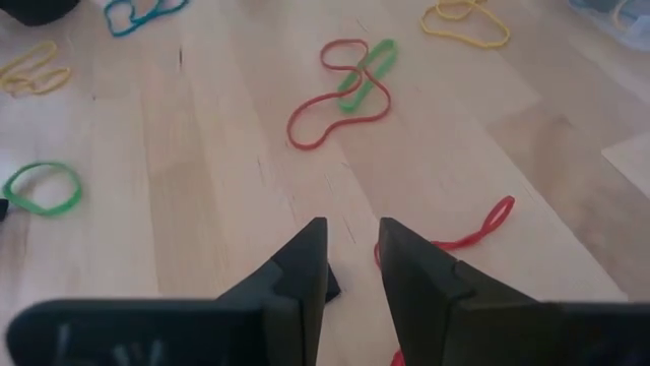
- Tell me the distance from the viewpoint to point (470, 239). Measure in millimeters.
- 188mm from the camera.
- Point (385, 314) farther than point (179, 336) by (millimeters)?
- 142mm farther.
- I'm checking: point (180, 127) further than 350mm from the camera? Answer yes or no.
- No
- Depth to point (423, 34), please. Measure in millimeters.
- Roughly 280mm from the viewpoint.
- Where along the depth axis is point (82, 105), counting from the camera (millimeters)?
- 309mm.
